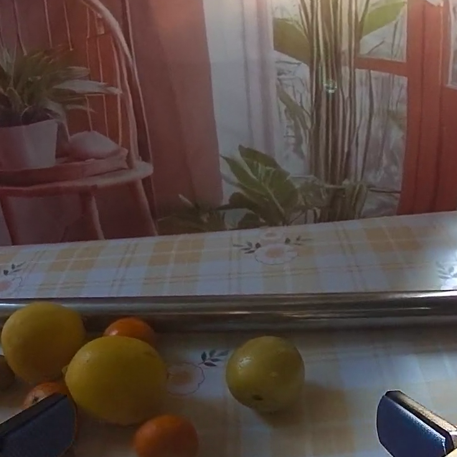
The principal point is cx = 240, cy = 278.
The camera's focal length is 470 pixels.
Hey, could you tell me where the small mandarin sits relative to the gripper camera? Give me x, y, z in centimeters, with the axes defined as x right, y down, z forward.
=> [-3.4, 8.5, 24.3]
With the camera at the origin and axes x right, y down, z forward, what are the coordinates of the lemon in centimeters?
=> [-6.4, 5.3, 26.0]
